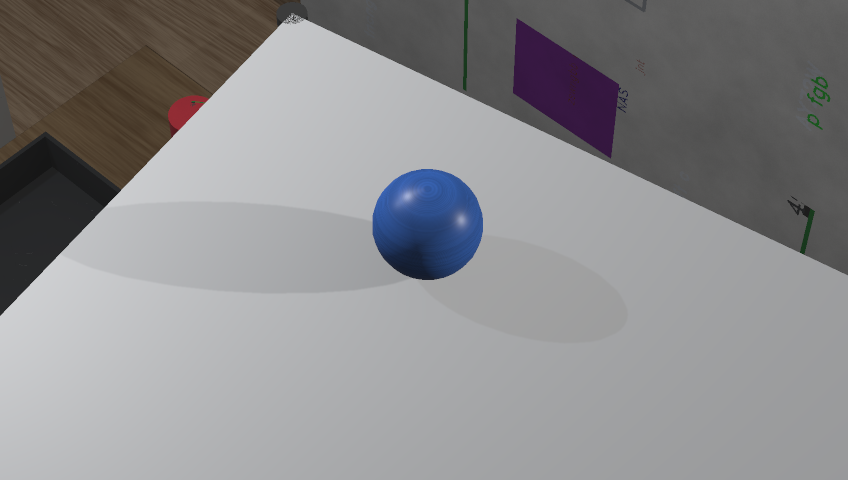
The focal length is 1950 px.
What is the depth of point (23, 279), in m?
1.384
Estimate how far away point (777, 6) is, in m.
1.250
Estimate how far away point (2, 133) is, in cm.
187.4
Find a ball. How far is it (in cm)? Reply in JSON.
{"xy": [427, 224], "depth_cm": 67.9}
